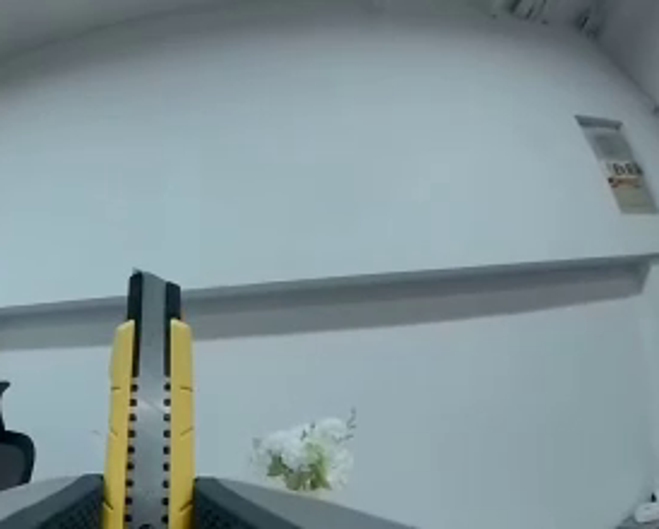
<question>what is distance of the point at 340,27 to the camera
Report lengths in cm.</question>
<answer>Somewhere near 186.9 cm.</answer>
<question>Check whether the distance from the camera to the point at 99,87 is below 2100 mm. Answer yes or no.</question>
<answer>yes</answer>
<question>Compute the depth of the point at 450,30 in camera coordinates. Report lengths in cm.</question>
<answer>About 203.5 cm.</answer>
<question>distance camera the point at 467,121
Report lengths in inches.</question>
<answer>About 69.2 in.</answer>
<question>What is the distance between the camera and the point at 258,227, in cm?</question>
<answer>Roughly 134.3 cm.</answer>
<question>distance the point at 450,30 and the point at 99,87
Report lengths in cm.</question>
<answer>About 191.7 cm.</answer>
